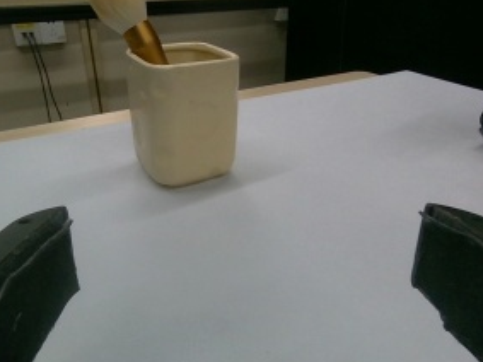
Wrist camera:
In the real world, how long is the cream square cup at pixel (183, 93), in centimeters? approximately 13.3 centimeters
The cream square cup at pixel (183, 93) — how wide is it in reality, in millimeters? approximately 91 millimeters
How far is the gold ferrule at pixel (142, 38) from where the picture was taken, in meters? approximately 0.305 meters
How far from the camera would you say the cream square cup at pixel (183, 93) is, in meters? approximately 0.289 meters
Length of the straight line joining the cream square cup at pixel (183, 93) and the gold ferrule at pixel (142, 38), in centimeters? approximately 6.3 centimeters
